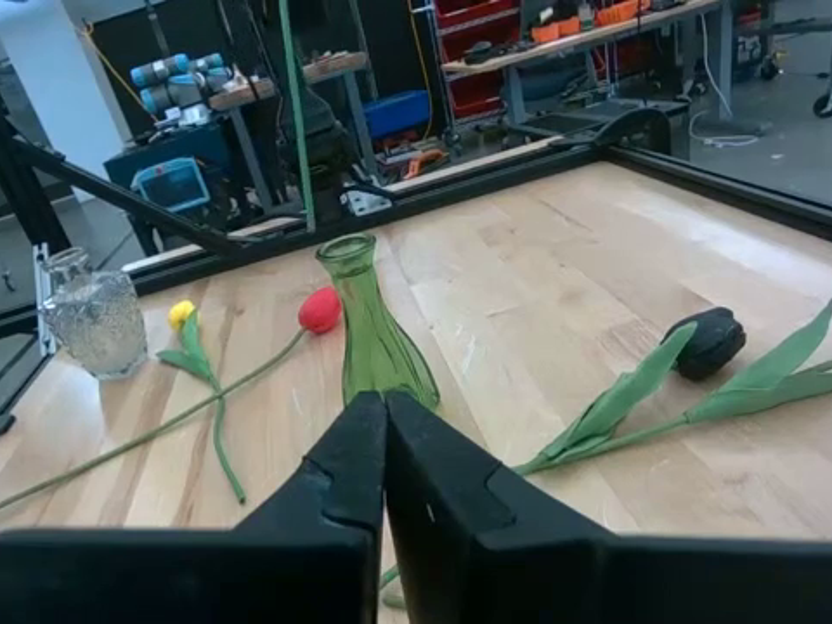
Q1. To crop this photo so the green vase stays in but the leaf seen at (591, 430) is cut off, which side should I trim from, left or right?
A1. right

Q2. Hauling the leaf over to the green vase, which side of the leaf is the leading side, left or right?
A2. left

